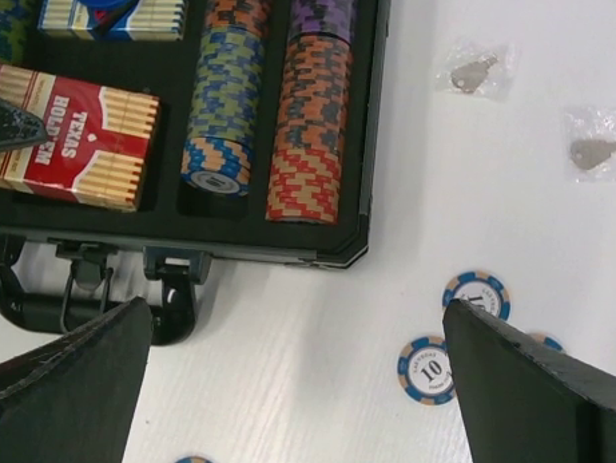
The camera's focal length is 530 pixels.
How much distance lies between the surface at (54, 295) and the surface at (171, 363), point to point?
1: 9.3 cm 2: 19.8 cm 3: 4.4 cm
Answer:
1
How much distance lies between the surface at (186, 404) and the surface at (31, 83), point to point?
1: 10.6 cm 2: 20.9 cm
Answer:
2
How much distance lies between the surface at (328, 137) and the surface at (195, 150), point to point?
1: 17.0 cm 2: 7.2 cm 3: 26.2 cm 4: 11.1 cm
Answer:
2
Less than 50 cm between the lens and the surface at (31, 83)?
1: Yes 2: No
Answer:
1
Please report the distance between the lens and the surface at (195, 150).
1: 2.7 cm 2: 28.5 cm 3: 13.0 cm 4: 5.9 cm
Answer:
2
